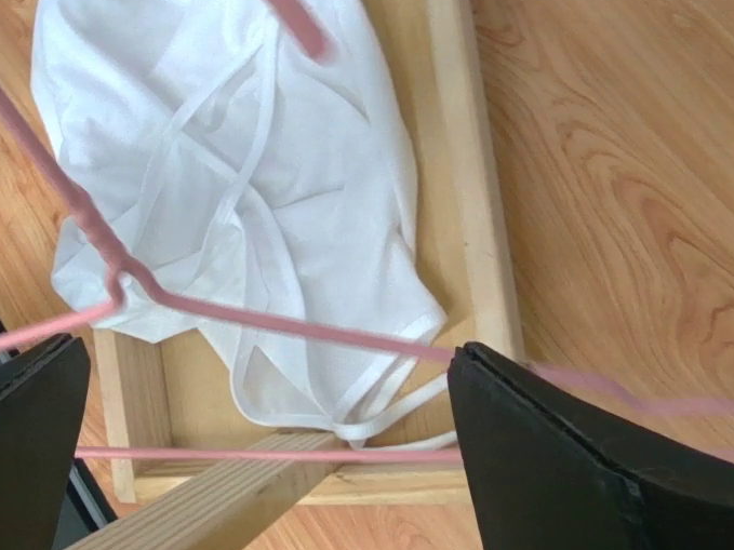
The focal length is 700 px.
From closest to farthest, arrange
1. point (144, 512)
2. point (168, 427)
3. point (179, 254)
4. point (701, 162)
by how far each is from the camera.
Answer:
point (144, 512) → point (701, 162) → point (179, 254) → point (168, 427)

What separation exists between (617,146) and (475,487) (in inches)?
10.91

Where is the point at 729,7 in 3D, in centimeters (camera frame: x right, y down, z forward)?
(17.0, -12.7, 35.4)

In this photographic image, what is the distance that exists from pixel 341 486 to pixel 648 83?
0.253 meters

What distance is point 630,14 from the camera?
36.5 centimetres

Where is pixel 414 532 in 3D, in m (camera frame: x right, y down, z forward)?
(0.025, 0.145, 0.403)

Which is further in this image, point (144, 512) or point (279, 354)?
point (279, 354)

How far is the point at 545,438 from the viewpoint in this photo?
0.100 m

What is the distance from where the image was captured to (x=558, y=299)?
37.9 centimetres

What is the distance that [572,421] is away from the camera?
0.099 metres

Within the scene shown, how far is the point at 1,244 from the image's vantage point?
48.2 centimetres

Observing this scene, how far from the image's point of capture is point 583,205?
1.227ft

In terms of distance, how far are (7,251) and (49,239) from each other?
0.135 ft

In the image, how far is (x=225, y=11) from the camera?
39.8cm

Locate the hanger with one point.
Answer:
(95, 228)

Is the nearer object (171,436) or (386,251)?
(386,251)

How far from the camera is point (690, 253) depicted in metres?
0.362

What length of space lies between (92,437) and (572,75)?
375 millimetres
